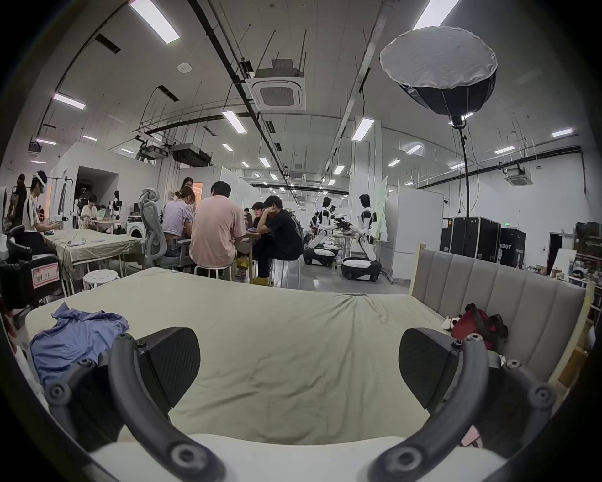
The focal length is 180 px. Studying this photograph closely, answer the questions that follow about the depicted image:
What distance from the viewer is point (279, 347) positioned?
533 mm

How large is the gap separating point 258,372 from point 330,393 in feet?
0.68

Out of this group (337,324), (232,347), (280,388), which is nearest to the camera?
(280,388)

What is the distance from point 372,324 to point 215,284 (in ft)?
2.91

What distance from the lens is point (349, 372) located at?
427mm

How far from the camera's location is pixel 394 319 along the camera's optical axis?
0.73 meters

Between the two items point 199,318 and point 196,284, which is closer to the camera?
point 199,318

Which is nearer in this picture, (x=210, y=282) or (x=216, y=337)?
(x=216, y=337)

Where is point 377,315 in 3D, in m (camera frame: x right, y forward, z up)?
(0.372, 0.775, -0.364)

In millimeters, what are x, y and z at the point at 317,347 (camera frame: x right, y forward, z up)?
(58, 548, -366)

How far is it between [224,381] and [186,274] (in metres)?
0.94

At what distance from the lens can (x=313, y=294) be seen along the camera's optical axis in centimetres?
101.1

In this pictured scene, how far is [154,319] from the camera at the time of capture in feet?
1.68

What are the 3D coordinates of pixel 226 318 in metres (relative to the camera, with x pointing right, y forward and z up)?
(-0.310, 0.654, -0.321)

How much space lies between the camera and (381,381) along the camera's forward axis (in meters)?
0.38

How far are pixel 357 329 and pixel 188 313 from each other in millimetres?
722

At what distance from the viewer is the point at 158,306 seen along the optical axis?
611 mm

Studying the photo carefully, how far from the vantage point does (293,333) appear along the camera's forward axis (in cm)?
62.4

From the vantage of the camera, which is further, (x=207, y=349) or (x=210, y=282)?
(x=210, y=282)

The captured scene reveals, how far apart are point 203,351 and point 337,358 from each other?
1.416ft

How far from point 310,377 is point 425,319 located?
675 millimetres

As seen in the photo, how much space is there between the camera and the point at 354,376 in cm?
41.0

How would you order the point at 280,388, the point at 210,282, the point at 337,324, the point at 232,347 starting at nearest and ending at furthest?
the point at 280,388 < the point at 232,347 < the point at 337,324 < the point at 210,282
